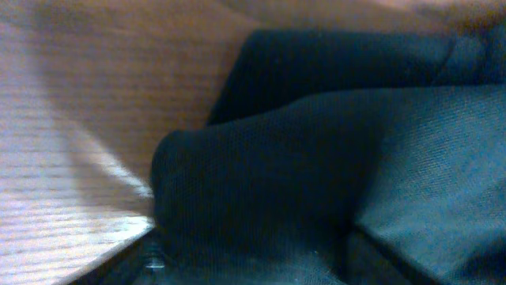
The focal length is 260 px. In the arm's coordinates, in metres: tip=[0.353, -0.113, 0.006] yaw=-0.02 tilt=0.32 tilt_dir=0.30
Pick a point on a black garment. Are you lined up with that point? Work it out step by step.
Black garment: pixel (333, 187)
Spot straight below the gripper: (252, 234)
Offset right in the picture ≈ 0.029 m
Offset up in the picture ≈ 0.019 m
Picture right, in the arm's axes = (cos(yaw), sin(yaw)) = (cos(-0.02), sin(-0.02)) = (1.000, -0.020)
Picture up, in the arm's axes = (-sin(yaw), cos(yaw)) = (0.020, 1.000)
Move = offset right * picture right + offset up * picture up = 0.029 * (1.000, -0.020) + 0.019 * (0.020, 1.000) = (0.029, 0.018) m
Target = tip + move = (0.353, -0.113) + (0.029, 0.018) = (0.382, -0.095) m
Length of the move = sqrt(0.029^2 + 0.018^2) = 0.034 m
Lined up (within 0.02 m)? 0.034 >= 0.02, so no
